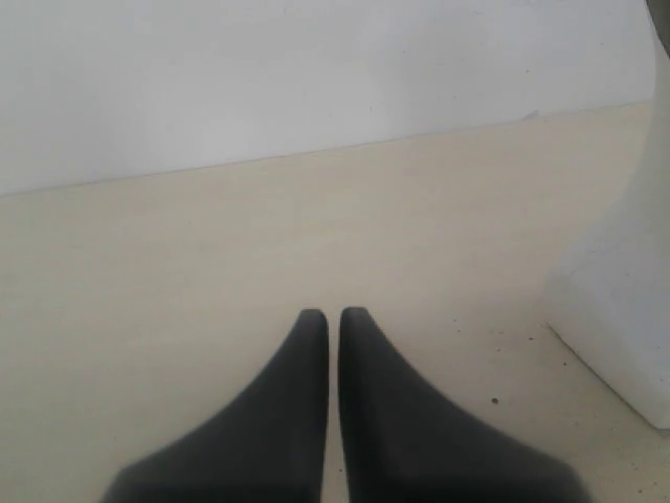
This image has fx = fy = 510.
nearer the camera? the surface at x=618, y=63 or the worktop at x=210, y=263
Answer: The worktop at x=210, y=263
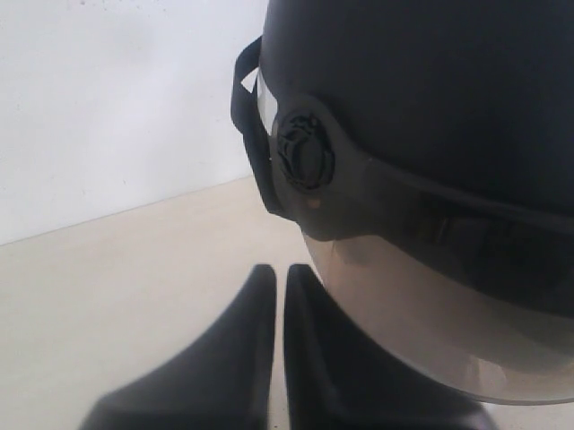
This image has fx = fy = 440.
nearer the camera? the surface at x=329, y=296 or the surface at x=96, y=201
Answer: The surface at x=329, y=296
